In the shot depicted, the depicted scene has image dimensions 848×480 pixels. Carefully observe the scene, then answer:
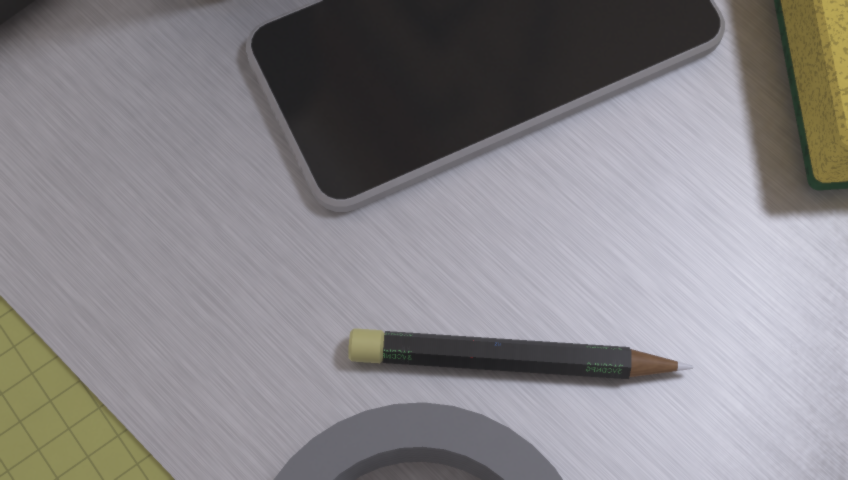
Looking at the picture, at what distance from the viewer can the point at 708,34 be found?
0.467 m

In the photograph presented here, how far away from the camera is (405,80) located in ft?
1.508

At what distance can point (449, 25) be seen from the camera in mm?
467

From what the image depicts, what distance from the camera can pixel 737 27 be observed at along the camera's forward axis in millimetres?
478

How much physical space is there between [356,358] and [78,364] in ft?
0.297

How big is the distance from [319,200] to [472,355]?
0.075 meters

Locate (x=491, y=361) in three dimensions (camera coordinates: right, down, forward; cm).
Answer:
(2.2, 3.9, 42.5)

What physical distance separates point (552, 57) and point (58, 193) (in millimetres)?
175

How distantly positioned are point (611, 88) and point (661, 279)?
0.069 metres

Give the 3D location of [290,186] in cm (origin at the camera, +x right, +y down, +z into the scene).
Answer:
(-4.5, -1.8, 45.5)

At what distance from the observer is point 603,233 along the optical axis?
45.0cm

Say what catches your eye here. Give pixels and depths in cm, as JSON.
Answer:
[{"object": "phone", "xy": [452, 77], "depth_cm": 46.0}]

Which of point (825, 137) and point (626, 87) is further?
point (626, 87)

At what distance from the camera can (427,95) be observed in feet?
1.502

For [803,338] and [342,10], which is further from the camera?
[342,10]

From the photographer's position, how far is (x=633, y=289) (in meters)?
0.443

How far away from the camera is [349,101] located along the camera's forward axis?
1.499 feet
